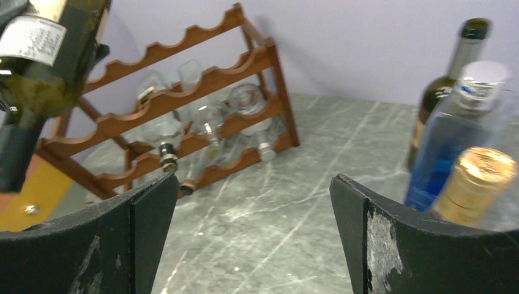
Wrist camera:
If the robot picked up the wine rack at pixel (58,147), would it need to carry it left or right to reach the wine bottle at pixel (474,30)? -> Right.
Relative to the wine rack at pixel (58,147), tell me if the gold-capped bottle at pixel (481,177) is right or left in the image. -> Right.
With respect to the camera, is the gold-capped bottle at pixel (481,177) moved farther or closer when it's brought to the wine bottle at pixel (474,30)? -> Farther.
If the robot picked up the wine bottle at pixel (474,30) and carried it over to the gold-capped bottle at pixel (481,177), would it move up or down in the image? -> Down.
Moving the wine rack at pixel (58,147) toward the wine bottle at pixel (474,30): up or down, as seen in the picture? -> Up.
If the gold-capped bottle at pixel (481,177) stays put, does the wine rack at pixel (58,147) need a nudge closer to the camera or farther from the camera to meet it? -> Closer.
